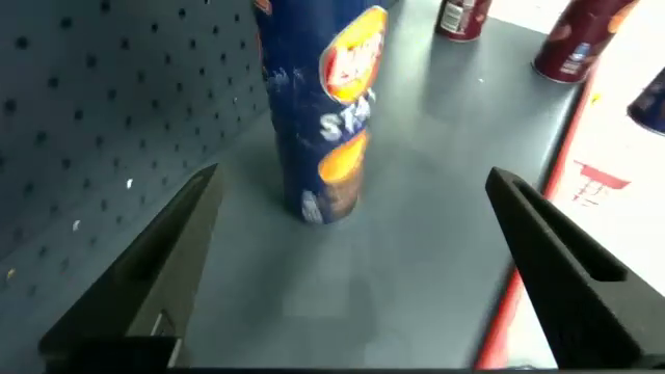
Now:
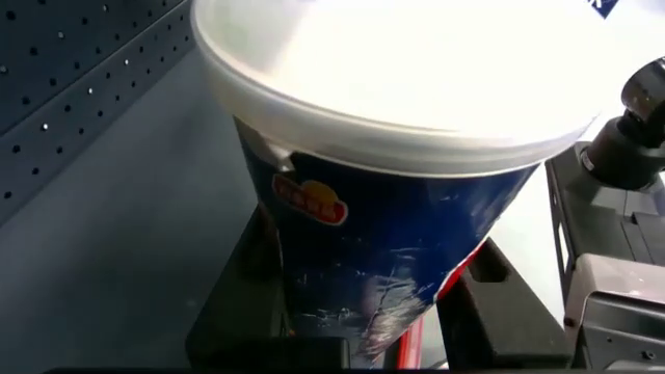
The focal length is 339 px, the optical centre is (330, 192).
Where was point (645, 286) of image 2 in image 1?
out of view
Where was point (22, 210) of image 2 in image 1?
[259, 122]
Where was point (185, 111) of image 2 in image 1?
hidden
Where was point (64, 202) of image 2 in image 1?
hidden
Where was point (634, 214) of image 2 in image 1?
out of view
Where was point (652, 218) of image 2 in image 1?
out of view
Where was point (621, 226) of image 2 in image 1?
out of view
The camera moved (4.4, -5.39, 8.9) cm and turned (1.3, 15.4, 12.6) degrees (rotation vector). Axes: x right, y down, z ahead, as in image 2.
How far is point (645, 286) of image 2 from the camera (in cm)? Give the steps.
Match in image 1: out of view, so can't triangulate
Depth ≈ 37.1 cm
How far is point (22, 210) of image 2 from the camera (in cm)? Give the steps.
Match in image 1: (259, 122)
Lens distortion: small
Corrected for the turn = (259, 122) rotated by (-1.3, -15.4, -12.6) degrees = (142, 153)
Disparity in x = 142 - 22 = 120 px
Pixels from centre = 142 - 330 = -188 px
Depth = (focal length · move right - pixels from centre · move ahead) / disparity = (339 · 4.4 - (-188) · 8.9) / 120 = (1491.6 - (-1673.2)) / 120 = 3164.8 / 120 = 26.4 cm
